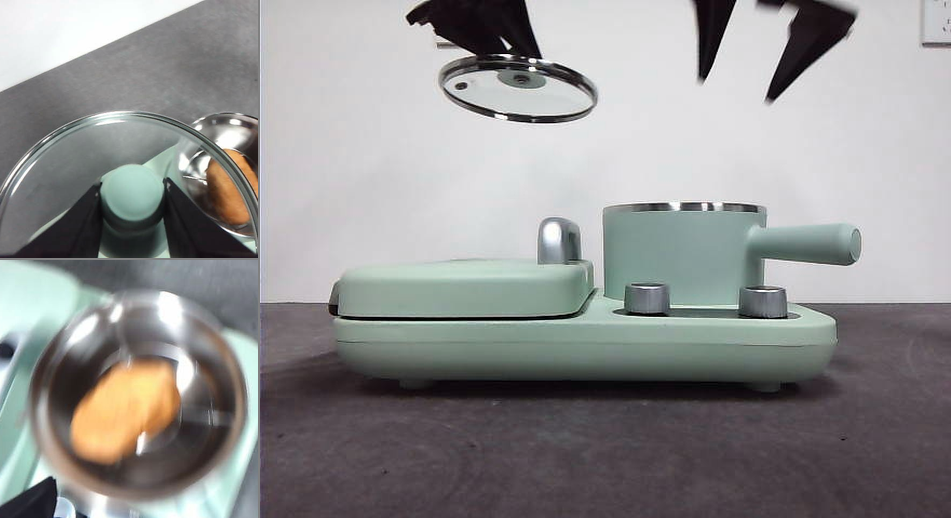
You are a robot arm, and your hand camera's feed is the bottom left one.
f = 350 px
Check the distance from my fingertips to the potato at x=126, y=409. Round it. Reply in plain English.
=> Measured from the fingertips, the potato at x=126, y=409 is 12 centimeters away.
